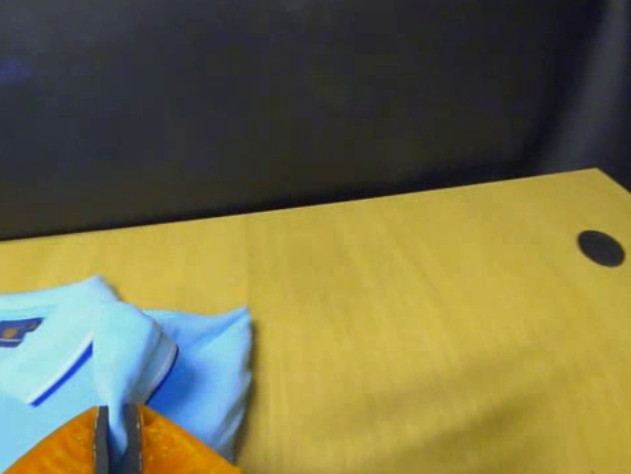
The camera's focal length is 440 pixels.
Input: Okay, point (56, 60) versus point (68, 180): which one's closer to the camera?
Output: point (56, 60)
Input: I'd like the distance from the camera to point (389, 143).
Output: about 395mm
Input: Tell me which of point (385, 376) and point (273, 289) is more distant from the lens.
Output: point (273, 289)
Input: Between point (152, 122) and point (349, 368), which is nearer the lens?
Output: point (349, 368)
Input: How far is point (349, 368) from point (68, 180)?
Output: about 301mm
